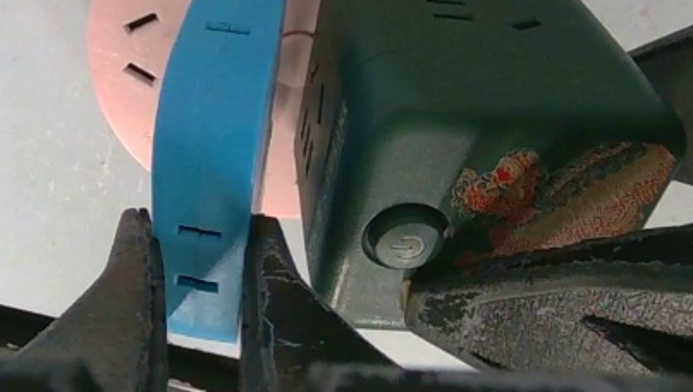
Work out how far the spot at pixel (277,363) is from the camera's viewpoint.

7.7 cm.

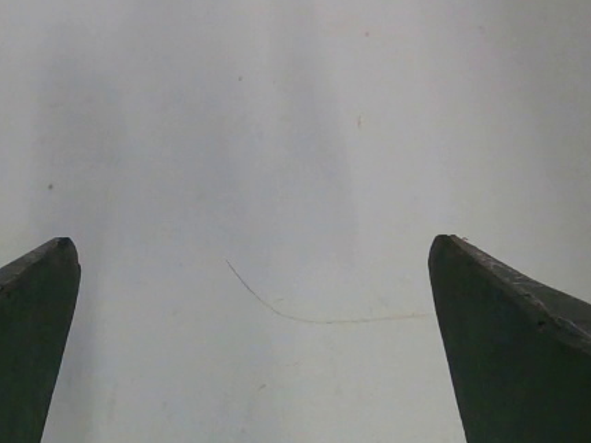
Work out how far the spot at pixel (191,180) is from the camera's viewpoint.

29.1 cm.

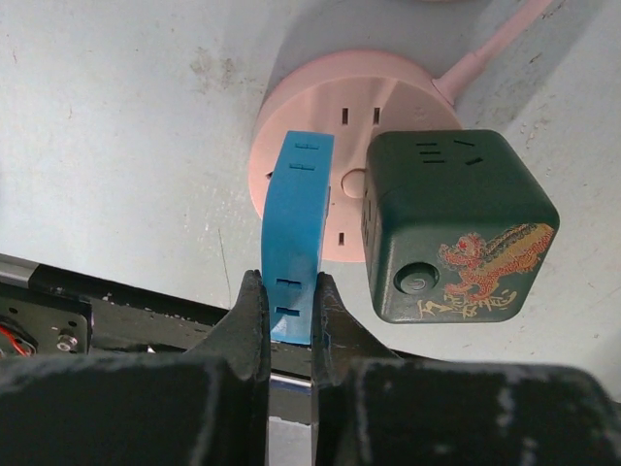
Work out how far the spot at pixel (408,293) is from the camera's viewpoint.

15.0 cm.

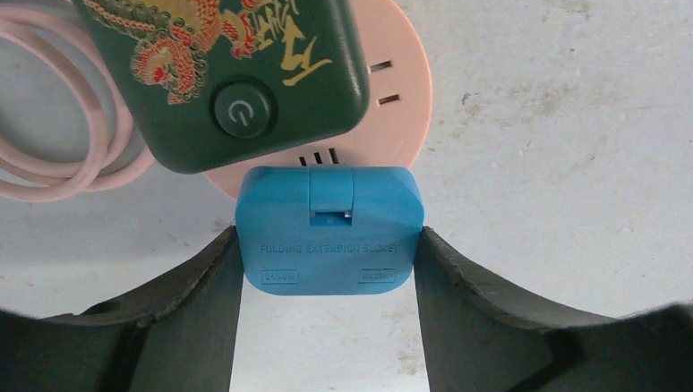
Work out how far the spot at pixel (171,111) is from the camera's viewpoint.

8.9 cm.

